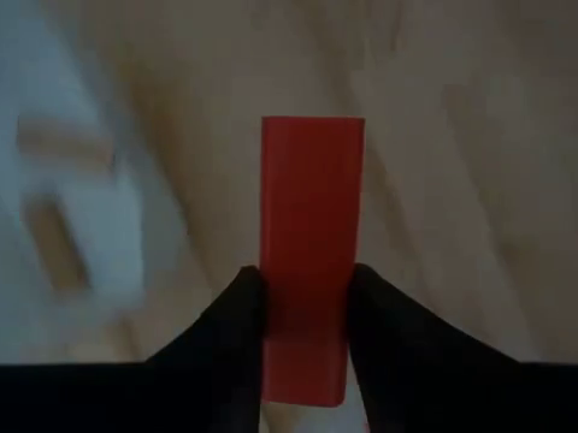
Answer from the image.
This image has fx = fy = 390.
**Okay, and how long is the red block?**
about 2.8 inches

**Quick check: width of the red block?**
about 0.9 inches

